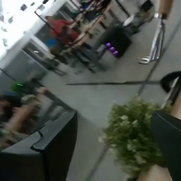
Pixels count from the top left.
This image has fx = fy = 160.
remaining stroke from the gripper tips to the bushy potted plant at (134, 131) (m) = 0.193
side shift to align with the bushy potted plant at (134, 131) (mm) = 56 to the right
